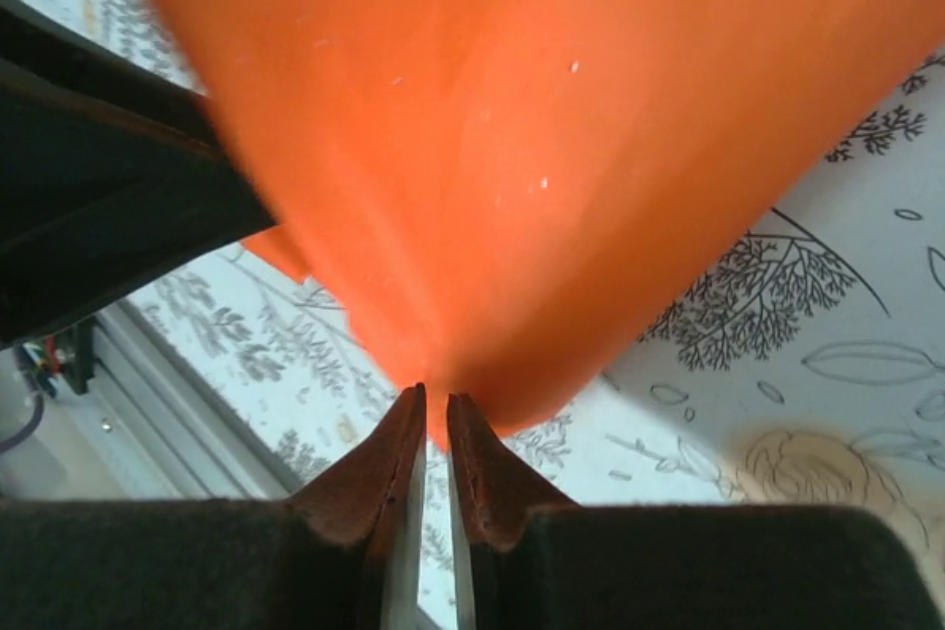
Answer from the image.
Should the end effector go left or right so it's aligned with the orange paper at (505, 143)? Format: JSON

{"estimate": "right"}

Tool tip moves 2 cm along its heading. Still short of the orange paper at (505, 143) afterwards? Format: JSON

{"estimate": true}

